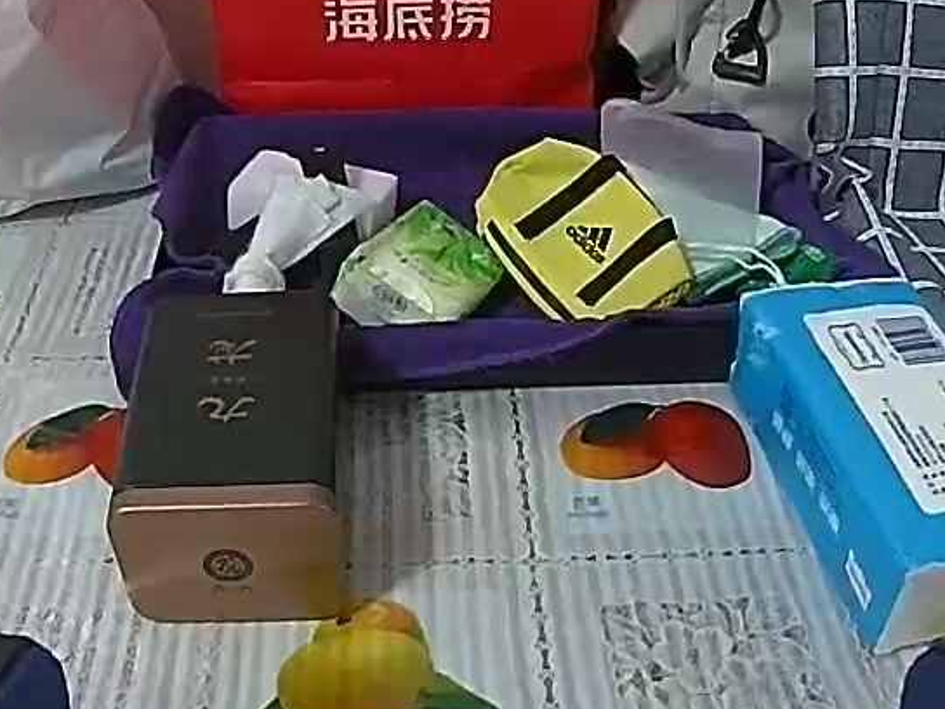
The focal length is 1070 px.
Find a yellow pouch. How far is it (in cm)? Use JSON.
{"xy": [582, 228], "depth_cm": 51.7}
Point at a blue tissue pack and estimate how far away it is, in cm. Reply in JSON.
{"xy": [902, 454], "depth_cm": 37.8}
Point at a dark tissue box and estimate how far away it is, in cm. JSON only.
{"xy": [228, 454], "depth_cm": 36.2}
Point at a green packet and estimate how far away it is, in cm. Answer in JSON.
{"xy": [417, 265], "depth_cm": 50.7}
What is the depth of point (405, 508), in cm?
43.1
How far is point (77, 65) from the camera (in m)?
0.527
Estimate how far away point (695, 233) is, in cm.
52.3
